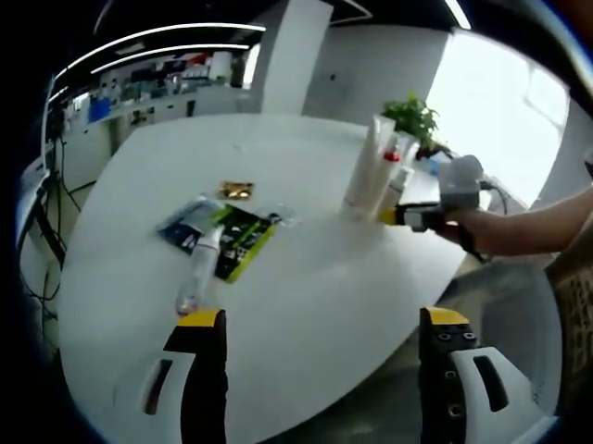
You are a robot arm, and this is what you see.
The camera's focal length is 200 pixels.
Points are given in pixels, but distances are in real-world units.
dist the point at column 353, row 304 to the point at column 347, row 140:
0.817 m
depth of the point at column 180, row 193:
0.295 m
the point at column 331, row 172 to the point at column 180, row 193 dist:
0.361 m
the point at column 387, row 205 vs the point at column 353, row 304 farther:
the point at column 387, row 205
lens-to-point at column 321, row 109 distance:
2.903 m
